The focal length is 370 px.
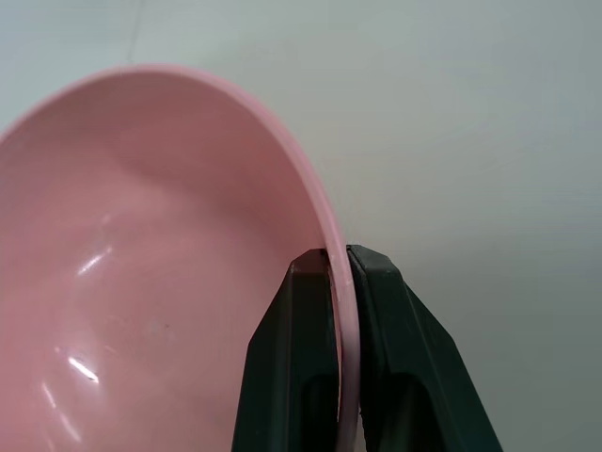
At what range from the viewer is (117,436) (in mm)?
133

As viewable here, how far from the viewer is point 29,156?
120mm

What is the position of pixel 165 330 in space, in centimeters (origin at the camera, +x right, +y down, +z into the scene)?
(-4.9, 3.7, 13.3)

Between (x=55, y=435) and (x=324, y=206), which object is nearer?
(x=324, y=206)

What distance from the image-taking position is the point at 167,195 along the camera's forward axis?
13.2 cm

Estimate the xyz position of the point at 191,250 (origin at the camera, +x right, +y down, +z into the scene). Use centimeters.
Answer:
(-3.9, 0.8, 13.2)

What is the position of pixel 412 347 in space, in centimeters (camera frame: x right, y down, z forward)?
(1.9, 2.0, 6.1)

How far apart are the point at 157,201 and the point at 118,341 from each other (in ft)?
0.18

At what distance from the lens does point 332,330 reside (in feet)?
0.21

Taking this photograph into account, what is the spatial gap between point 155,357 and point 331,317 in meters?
0.09

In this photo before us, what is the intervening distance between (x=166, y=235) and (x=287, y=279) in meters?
0.08

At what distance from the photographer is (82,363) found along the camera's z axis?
14.1 centimetres

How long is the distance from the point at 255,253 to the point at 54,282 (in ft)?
0.29

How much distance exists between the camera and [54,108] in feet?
0.36

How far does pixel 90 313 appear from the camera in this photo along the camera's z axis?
143 millimetres

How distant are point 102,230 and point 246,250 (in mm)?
62

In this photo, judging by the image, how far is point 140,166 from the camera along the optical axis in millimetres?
129

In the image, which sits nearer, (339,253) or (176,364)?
(339,253)

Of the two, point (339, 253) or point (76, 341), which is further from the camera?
point (76, 341)

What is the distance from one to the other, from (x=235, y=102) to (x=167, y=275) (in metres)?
0.07

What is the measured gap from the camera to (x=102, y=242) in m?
0.14
